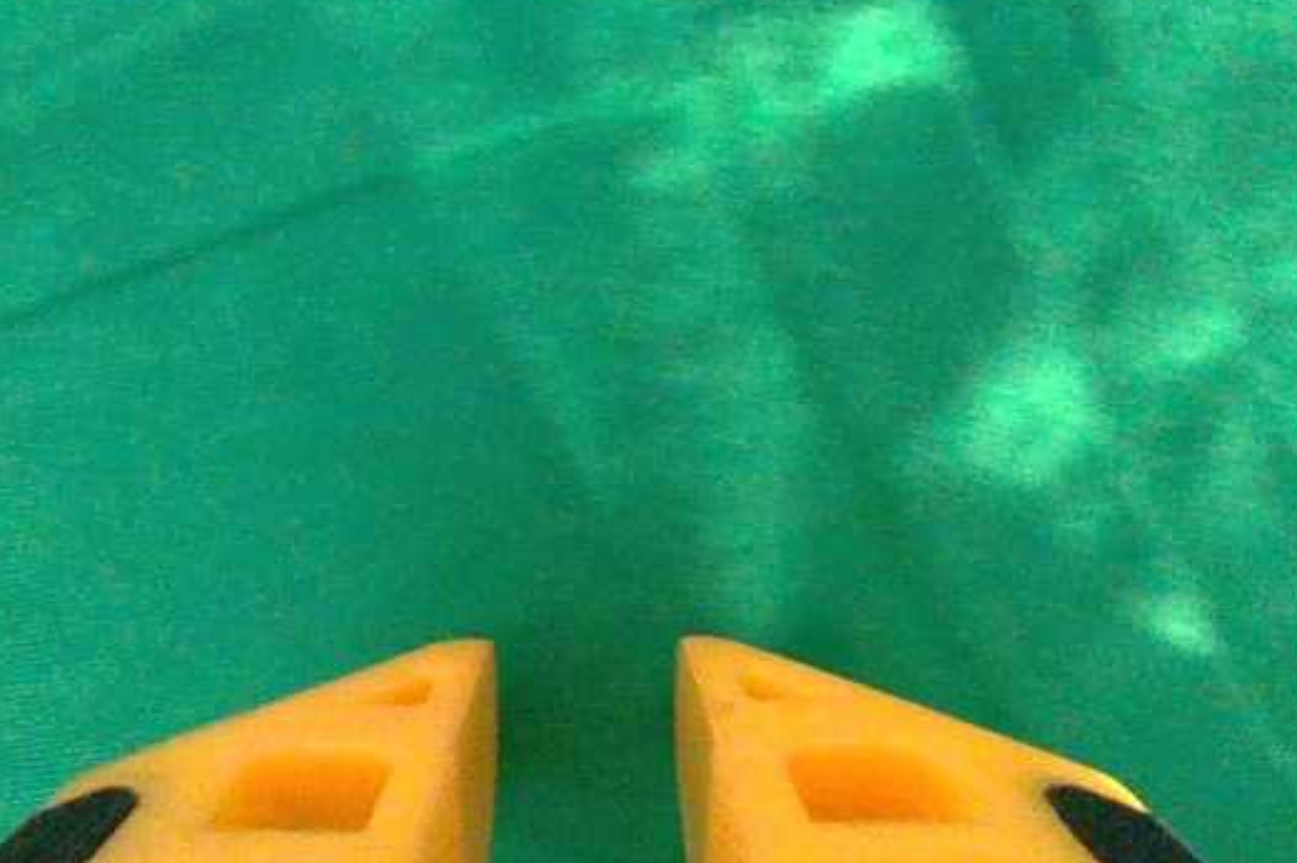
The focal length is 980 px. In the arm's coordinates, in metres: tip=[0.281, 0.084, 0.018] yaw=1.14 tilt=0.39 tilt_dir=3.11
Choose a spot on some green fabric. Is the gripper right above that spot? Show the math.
Green fabric: at (582, 198)
Going straight down, the gripper lands at: (591, 672)
Offset right in the picture ~ -0.001 m
Offset up in the picture ~ 0.046 m
Picture right, in the arm's axes = (cos(yaw), sin(yaw)) = (cos(1.14), sin(1.14)) = (0.418, 0.909)
Picture up, in the arm's axes = (-sin(yaw), cos(yaw)) = (-0.909, 0.418)
Move = offset right * picture right + offset up * picture up = -0.001 * (0.418, 0.909) + 0.046 * (-0.909, 0.418) = (-0.042, 0.018) m
Goal = tip + move = (0.281, 0.084) + (-0.042, 0.018) = (0.239, 0.102) m
Length of the move = sqrt((-0.042)**2 + 0.018**2) = 0.046 m
Lined up (within 0.02 m)? 0.046 >= 0.02, so no
